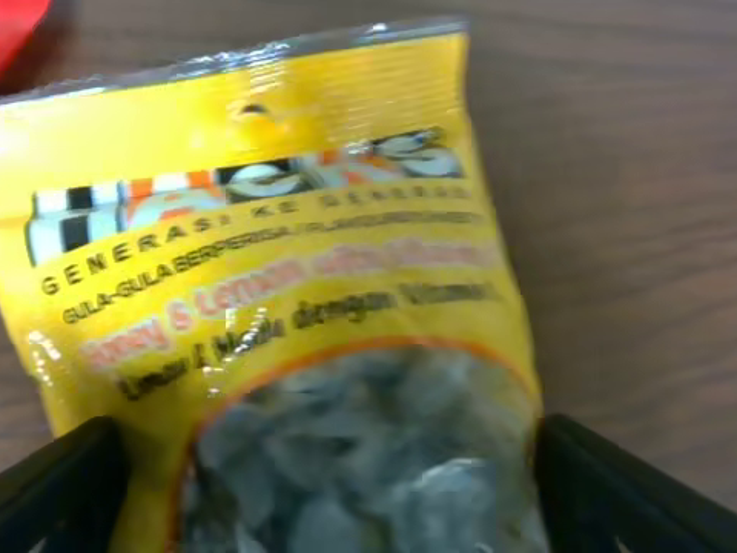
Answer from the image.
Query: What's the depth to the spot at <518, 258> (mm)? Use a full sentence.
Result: The distance from the camera to the spot at <518, 258> comes out to 134 millimeters.
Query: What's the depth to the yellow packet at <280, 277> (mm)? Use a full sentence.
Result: The distance from the camera to the yellow packet at <280, 277> comes out to 81 millimeters.
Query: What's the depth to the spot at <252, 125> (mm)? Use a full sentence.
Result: The distance from the camera to the spot at <252, 125> comes out to 90 millimeters.
